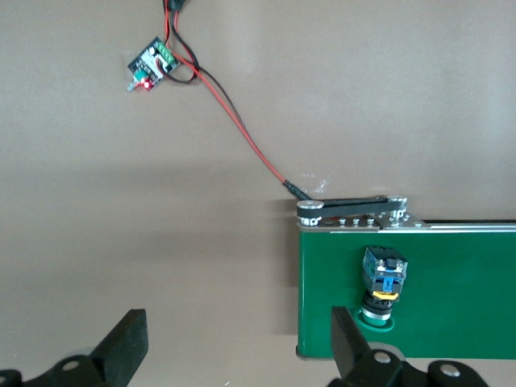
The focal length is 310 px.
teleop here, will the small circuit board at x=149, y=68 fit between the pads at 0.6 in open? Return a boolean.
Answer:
False
